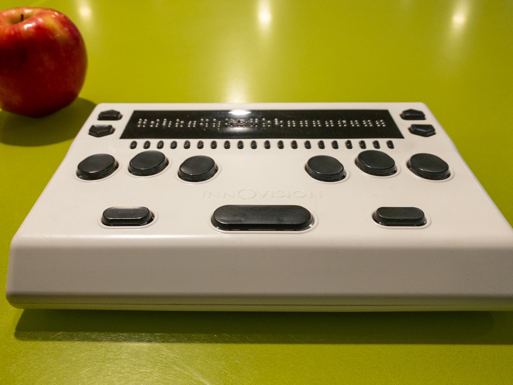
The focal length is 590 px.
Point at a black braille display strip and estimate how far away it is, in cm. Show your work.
Location: (263, 125)
Opposite edges: (127, 125), (395, 125)
Apparent span = 395 − 127 = 268 px
Actual span ≈ 14.2 cm
Distance from the camera = focal length × actual span ÷ apparent span = 590 × 14.2 ÷ 268 = 31.3 cm
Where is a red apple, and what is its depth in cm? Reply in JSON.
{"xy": [28, 59], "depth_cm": 33.7}
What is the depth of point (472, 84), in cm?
40.1
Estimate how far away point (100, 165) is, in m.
0.286
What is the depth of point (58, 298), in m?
0.257
